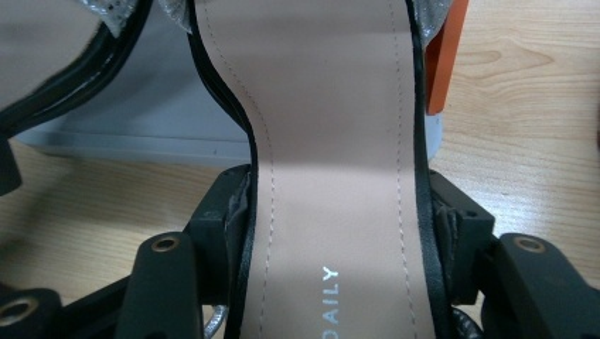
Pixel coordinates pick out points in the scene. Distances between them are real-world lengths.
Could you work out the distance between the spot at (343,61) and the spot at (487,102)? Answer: 11.2 cm
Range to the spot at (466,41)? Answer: 17.5 cm
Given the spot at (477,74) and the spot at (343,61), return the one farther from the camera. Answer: the spot at (477,74)
